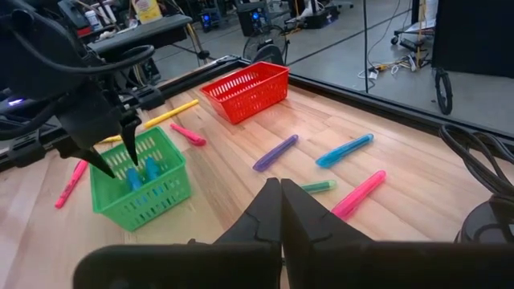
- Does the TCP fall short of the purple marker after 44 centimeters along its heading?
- No
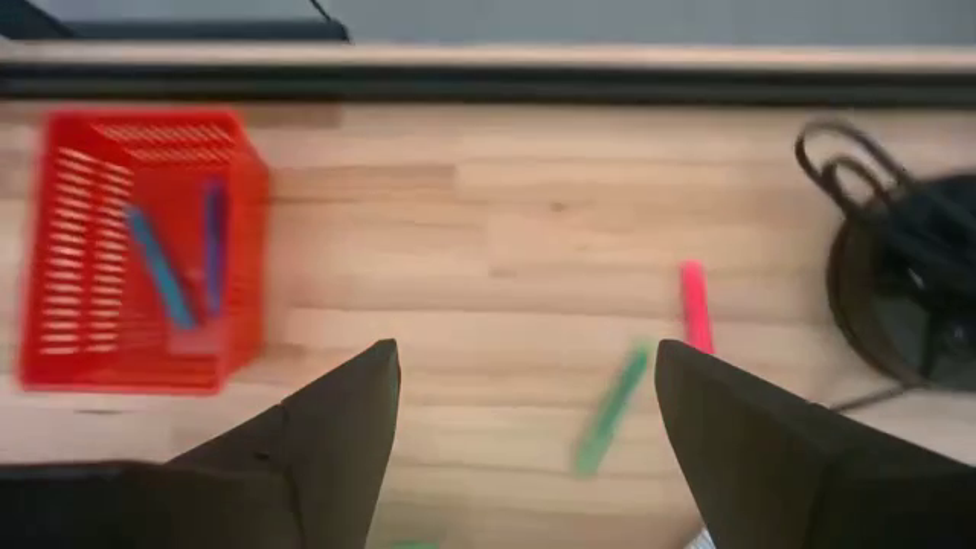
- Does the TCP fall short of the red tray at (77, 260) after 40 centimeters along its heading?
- No
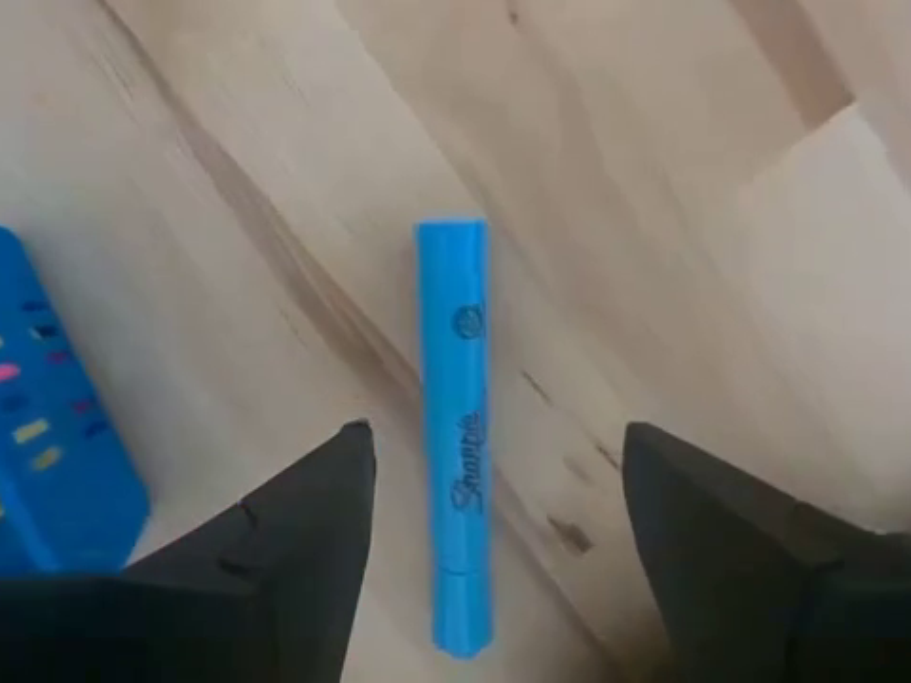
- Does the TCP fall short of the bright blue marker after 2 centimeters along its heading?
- Yes
